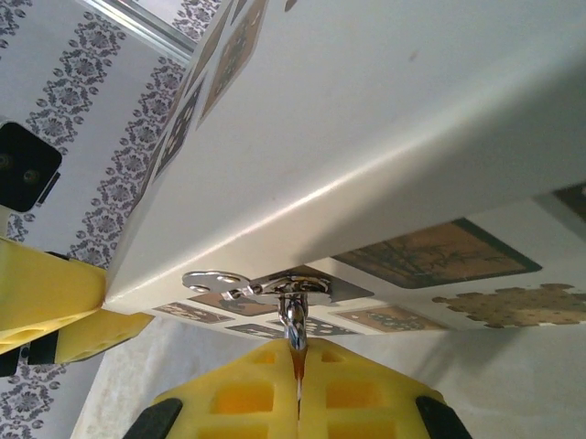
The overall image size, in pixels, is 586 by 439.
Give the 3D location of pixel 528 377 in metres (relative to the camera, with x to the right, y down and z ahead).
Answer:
(0.058, 0.038, 0.088)

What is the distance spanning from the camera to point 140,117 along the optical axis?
2.174 feet

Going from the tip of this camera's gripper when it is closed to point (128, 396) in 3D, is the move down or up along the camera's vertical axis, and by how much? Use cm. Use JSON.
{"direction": "down", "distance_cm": 14.0}

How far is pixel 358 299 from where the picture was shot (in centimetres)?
8.7

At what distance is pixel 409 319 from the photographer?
101 mm

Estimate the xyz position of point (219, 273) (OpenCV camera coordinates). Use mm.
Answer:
(-15, 10, 74)

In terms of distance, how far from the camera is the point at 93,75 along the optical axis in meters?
0.625

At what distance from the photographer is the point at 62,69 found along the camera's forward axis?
1.973ft

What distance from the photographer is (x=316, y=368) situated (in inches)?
2.94

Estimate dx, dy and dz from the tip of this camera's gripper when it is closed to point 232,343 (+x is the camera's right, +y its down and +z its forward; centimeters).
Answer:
(-3.8, 3.9, 12.8)

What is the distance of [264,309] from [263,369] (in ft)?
0.115

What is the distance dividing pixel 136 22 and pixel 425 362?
0.743 meters

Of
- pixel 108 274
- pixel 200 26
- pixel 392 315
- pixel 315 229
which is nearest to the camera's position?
pixel 315 229

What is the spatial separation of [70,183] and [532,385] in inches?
26.82

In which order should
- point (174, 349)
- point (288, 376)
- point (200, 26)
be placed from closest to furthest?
point (288, 376)
point (174, 349)
point (200, 26)

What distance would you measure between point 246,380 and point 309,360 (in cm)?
1.5

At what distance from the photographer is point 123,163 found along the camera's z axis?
64.4 cm

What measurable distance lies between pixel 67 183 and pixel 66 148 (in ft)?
0.193

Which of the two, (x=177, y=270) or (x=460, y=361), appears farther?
(x=460, y=361)

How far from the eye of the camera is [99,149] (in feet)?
2.053

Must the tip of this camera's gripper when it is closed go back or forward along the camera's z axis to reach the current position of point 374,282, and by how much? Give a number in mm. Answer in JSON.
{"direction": "back", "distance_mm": 22}

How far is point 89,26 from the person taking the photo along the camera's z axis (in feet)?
2.048

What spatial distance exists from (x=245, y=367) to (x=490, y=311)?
0.184ft

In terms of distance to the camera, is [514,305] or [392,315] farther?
[392,315]

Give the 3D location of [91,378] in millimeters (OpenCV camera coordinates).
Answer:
(-340, 261, 599)

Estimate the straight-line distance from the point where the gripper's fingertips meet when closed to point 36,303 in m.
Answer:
0.103

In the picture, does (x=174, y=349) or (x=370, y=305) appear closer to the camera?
(x=370, y=305)
